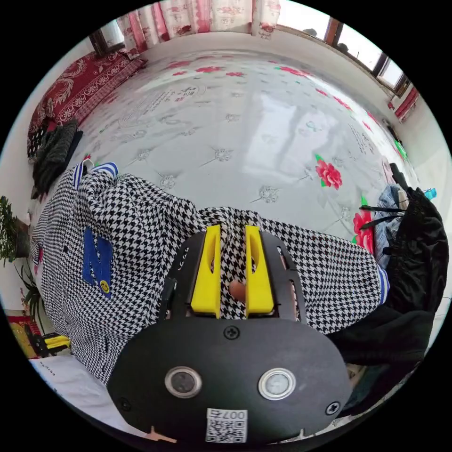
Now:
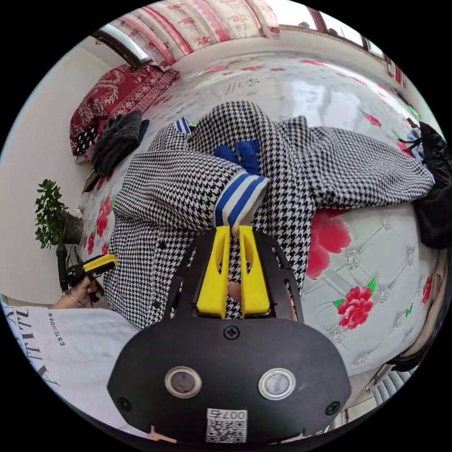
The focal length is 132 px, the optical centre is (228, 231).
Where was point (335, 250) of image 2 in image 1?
hidden
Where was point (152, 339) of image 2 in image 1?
on the gripper
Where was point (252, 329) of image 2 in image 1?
on the gripper
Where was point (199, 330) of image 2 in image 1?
on the gripper
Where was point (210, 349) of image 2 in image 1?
on the gripper
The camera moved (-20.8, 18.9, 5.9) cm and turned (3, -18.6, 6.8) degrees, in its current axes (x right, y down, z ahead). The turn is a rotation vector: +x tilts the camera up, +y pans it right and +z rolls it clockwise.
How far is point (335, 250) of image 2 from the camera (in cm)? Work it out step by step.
In image 1: hidden, so can't triangulate
Estimated depth ~ 16.6 cm
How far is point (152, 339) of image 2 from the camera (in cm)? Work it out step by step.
In image 1: it moves with the camera, so can't triangulate
Estimated depth ~ 3.9 cm
